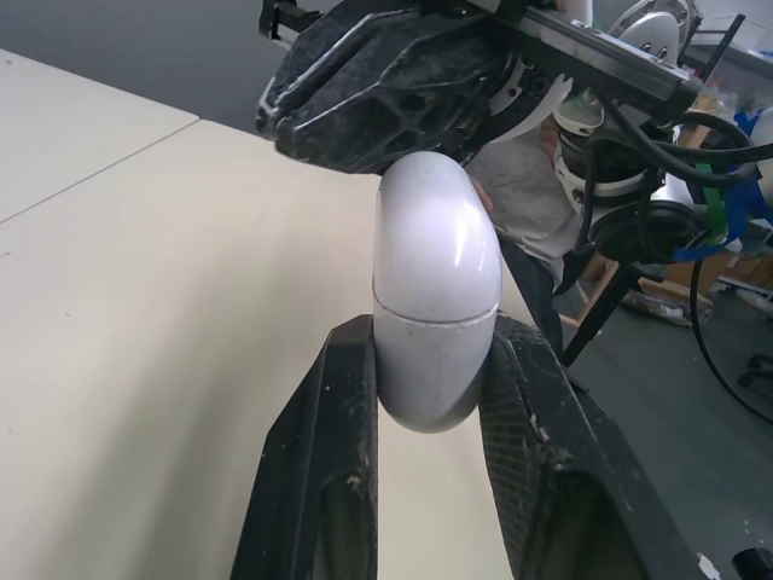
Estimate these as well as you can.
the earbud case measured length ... 48 millimeters
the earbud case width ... 21 millimeters
